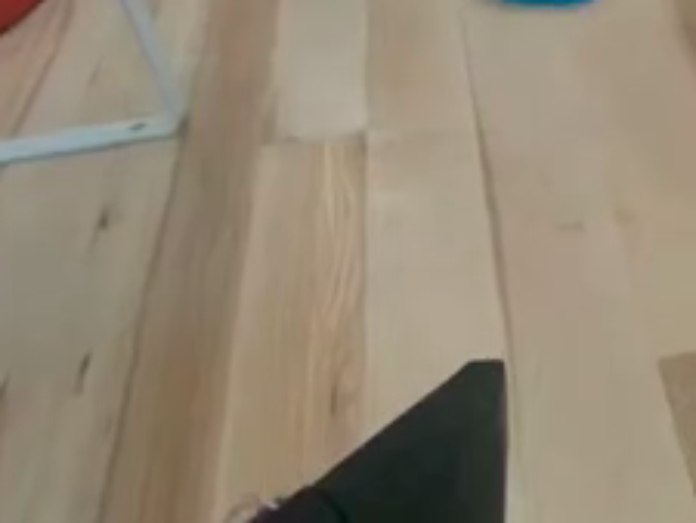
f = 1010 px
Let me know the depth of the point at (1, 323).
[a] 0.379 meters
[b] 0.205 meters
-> [a] 0.379 meters
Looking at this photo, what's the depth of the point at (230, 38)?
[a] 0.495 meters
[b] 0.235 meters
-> [a] 0.495 meters
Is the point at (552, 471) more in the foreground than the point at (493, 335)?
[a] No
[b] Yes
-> [b] Yes
